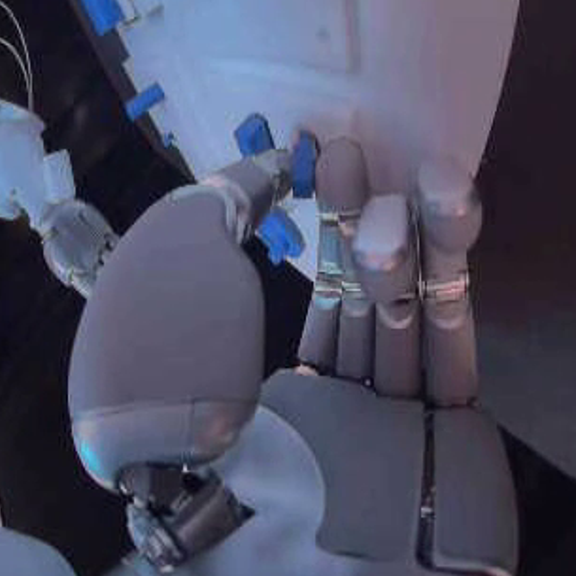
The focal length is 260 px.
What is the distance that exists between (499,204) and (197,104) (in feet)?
0.731

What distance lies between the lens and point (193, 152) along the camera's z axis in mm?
262

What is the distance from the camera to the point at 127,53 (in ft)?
0.830

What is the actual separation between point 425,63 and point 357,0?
2.9 centimetres

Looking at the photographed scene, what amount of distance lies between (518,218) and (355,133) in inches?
3.22

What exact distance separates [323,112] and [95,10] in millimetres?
259

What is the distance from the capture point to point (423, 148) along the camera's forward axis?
8.7 cm

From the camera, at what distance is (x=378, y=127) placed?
9.4 centimetres

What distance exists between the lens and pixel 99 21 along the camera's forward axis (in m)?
0.153

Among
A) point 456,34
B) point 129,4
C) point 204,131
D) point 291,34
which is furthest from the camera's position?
point 204,131

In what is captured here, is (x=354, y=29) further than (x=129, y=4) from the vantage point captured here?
No

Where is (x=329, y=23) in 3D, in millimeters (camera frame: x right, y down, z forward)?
(15, -75, 70)

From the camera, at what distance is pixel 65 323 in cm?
88.5

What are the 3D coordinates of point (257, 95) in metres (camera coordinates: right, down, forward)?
(-0.018, -0.086, 0.126)

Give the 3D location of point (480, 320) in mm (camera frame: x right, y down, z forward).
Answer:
(127, 23, 143)

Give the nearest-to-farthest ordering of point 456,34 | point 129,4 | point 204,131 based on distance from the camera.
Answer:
point 456,34 < point 129,4 < point 204,131

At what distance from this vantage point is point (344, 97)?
93 millimetres

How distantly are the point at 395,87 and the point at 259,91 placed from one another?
0.078 metres

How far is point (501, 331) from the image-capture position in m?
0.136

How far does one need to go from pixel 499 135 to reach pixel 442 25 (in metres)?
0.039

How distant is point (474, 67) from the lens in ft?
0.177

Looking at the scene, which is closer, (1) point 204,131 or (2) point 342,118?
(2) point 342,118

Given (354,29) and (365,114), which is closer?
(354,29)
